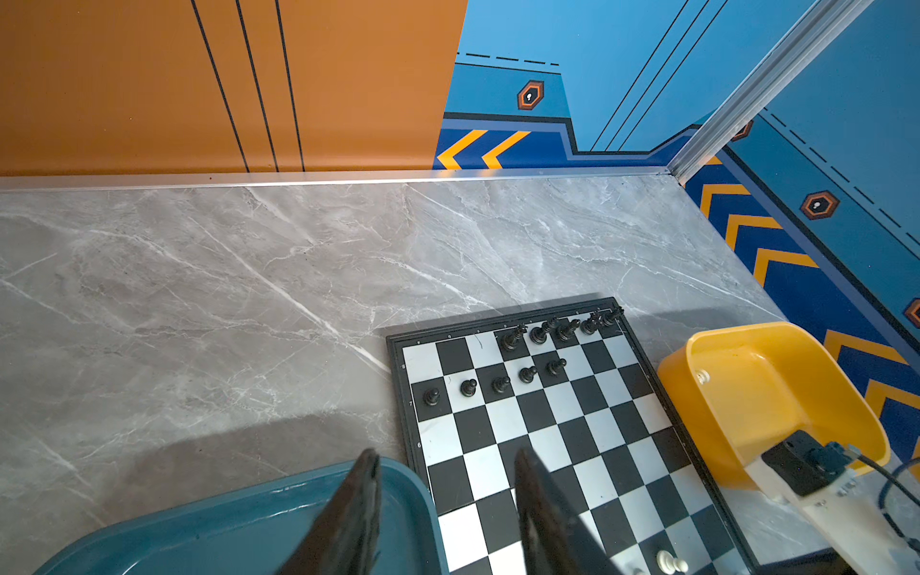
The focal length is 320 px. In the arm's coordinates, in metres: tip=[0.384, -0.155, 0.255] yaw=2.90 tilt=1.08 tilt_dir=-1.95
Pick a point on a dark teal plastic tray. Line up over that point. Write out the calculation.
Dark teal plastic tray: at (237, 532)
Where the gripper would land: (381, 502)
Offset right in the image: about -0.110 m
Offset up in the image: about -0.018 m
Image right, in the arm's axes = (cos(yaw), sin(yaw)) = (cos(2.90), sin(2.90)) = (-0.971, 0.239)
Image up, in the arm's axes = (-sin(yaw), cos(yaw)) = (-0.239, -0.971)
Move = offset right * image right + offset up * image up = -0.110 * (-0.971, 0.239) + (-0.018) * (-0.239, -0.971) = (0.111, -0.009) m
New position = tip + move = (0.384, -0.155) + (0.111, -0.009) = (0.495, -0.164) m
Distance to move = sqrt(0.111^2 + (-0.009)^2) = 0.111 m
Already lined up (within 0.02 m)? 0.111 >= 0.02, so no
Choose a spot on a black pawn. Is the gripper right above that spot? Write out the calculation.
Black pawn: at (432, 396)
Where the gripper would land: (381, 502)
Offset right in the image: about 0.037 m
Offset up in the image: about 0.079 m
Image right, in the arm's axes = (cos(yaw), sin(yaw)) = (cos(2.90), sin(2.90)) = (-0.971, 0.239)
Image up, in the arm's axes = (-sin(yaw), cos(yaw)) = (-0.239, -0.971)
Move = offset right * image right + offset up * image up = 0.037 * (-0.971, 0.239) + 0.079 * (-0.239, -0.971) = (-0.055, -0.068) m
New position = tip + move = (0.384, -0.155) + (-0.055, -0.068) = (0.329, -0.223) m
Distance to move = sqrt((-0.055)^2 + (-0.068)^2) = 0.087 m
Lined up (within 0.02 m)? 0.087 >= 0.02, so no
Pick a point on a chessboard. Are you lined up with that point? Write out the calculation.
Chessboard: at (544, 380)
Where the gripper would land: (381, 502)
Offset right in the image: about 0.166 m
Offset up in the image: about 0.107 m
Image right, in the arm's axes = (cos(yaw), sin(yaw)) = (cos(2.90), sin(2.90)) = (-0.971, 0.239)
Image up, in the arm's axes = (-sin(yaw), cos(yaw)) = (-0.239, -0.971)
Move = offset right * image right + offset up * image up = 0.166 * (-0.971, 0.239) + 0.107 * (-0.239, -0.971) = (-0.187, -0.064) m
New position = tip + move = (0.384, -0.155) + (-0.187, -0.064) = (0.197, -0.219) m
Distance to move = sqrt((-0.187)^2 + (-0.064)^2) = 0.198 m
Lined up (within 0.02 m)? 0.198 >= 0.02, so no
